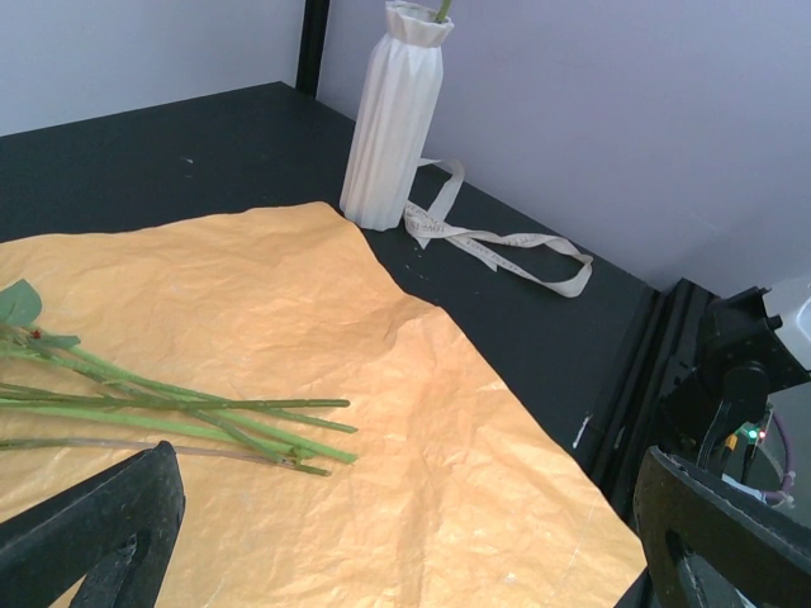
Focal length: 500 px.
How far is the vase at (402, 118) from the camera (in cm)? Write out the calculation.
True size ≈ 7.7 cm
Edges: (359, 109), (430, 124)
Apparent size = √((430 - 359)² + (124 - 109)²) = 73 px
Depth = focal length · true size / apparent size = 500 · 7.7 / 73 = 52.7 cm
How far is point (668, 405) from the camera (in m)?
0.485
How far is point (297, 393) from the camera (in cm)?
41.2
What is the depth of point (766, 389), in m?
0.399
